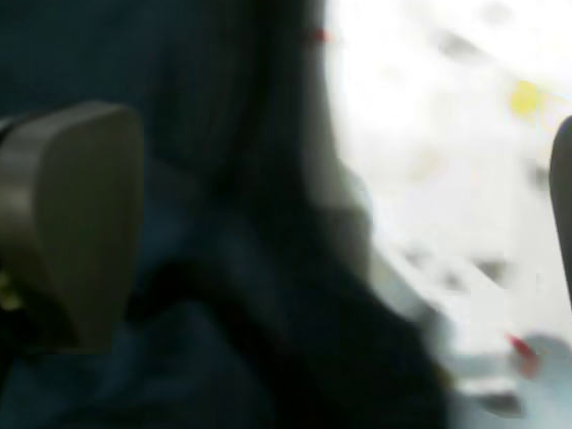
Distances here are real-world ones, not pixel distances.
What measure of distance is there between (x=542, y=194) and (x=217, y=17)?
101mm

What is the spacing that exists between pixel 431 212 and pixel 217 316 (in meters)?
0.074

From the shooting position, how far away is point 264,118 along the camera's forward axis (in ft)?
0.528

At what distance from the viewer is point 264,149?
163mm

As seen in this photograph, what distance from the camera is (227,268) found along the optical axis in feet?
0.567

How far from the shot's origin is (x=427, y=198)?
141 millimetres

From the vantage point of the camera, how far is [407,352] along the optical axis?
0.501 ft

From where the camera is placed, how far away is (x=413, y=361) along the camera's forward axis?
0.499 ft

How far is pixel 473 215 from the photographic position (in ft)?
0.445

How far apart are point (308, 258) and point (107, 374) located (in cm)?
6.5

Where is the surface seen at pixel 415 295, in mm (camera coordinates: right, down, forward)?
(35, 22, 148)

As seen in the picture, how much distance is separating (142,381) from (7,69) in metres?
0.102

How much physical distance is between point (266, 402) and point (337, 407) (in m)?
0.022

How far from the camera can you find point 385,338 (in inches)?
6.12

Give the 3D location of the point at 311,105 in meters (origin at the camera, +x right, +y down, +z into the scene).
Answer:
(0.007, -0.030, 0.154)

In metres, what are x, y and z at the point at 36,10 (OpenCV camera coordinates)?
(-0.072, -0.059, 0.168)

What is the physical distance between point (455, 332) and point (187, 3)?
11.9 centimetres

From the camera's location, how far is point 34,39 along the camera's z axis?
0.171 meters
